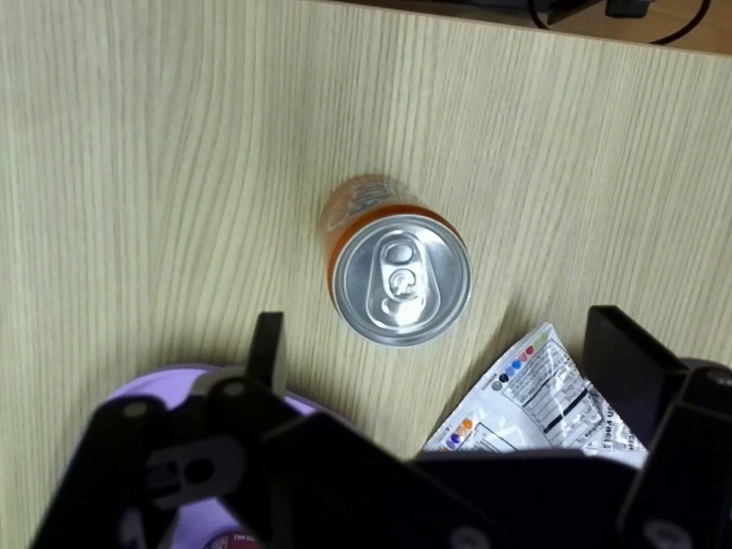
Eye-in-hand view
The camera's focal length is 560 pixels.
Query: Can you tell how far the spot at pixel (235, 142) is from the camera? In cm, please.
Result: 29.2 centimeters
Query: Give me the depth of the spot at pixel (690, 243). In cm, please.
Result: 33.4 centimeters
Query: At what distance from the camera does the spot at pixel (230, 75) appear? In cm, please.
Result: 28.2 centimeters
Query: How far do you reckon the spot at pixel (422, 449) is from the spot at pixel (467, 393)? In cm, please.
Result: 4.7 centimeters
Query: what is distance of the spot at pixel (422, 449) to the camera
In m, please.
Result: 0.357 meters
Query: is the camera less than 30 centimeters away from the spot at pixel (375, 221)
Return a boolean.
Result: true
